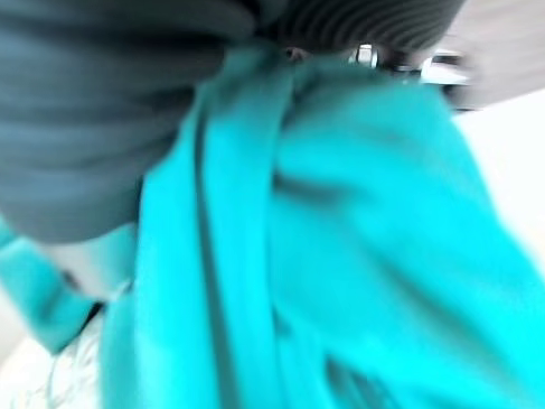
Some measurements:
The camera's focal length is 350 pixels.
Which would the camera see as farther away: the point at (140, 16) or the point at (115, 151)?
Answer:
My answer is the point at (115, 151).
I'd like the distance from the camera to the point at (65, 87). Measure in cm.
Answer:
Somewhere near 7.0 cm.
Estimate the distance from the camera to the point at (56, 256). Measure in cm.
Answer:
Estimated at 11.4 cm.
